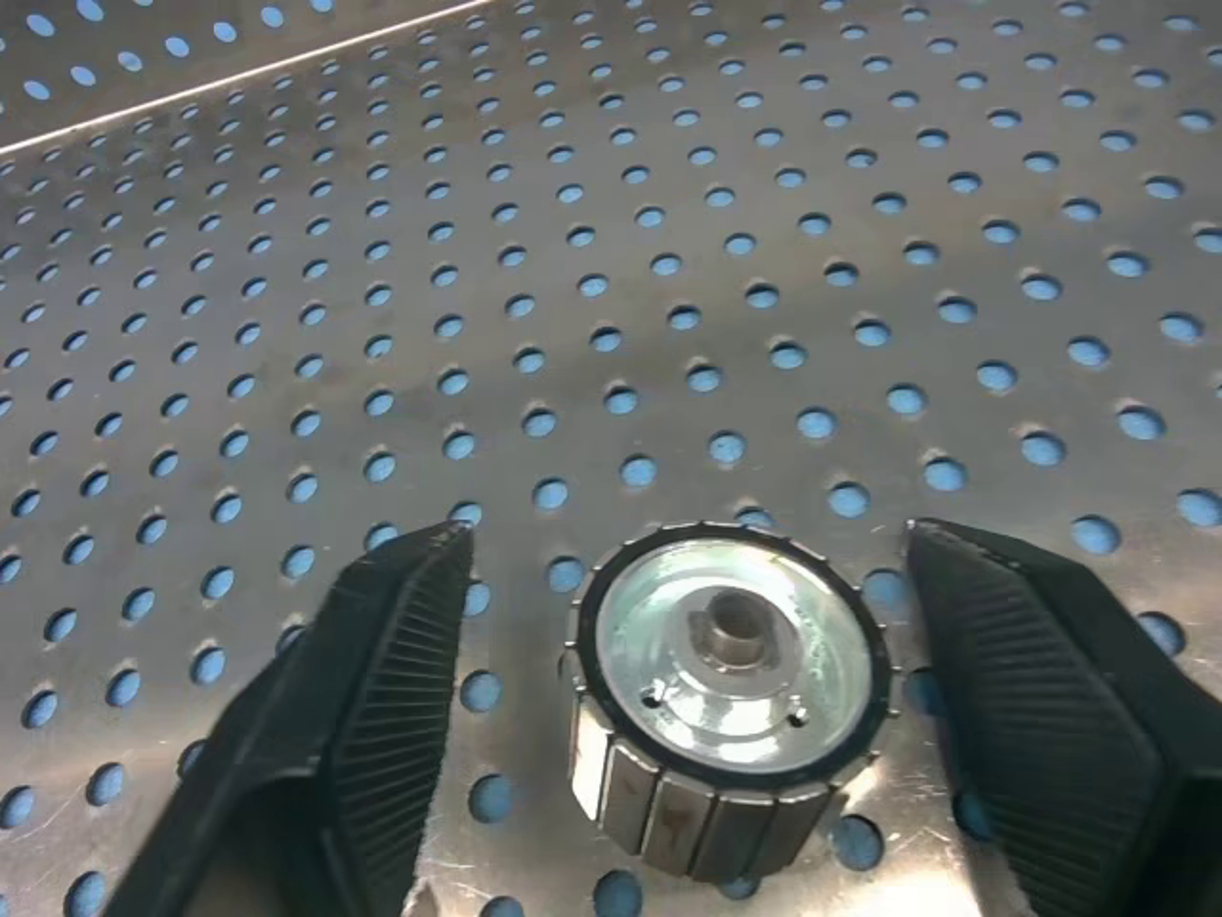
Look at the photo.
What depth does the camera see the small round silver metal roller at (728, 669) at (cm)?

9.0

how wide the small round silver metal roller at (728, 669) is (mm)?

38

